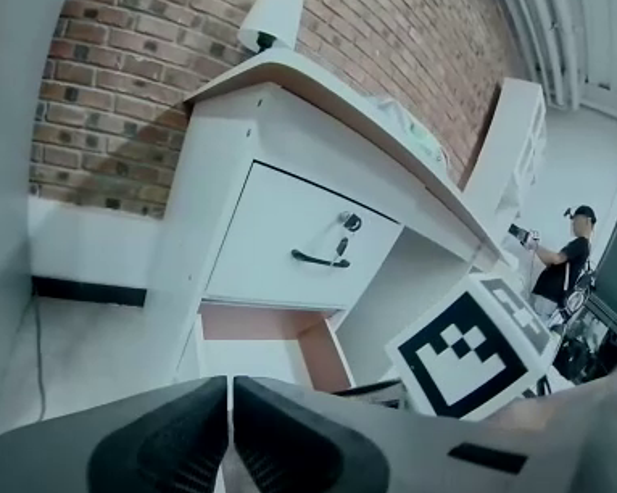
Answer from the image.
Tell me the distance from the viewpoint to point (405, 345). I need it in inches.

5.1 in

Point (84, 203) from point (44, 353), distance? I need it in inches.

19.7 in

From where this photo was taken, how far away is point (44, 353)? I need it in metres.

0.399 m

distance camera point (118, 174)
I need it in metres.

0.586 m

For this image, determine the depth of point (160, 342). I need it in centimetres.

45.3 cm

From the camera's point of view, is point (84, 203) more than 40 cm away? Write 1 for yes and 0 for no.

1

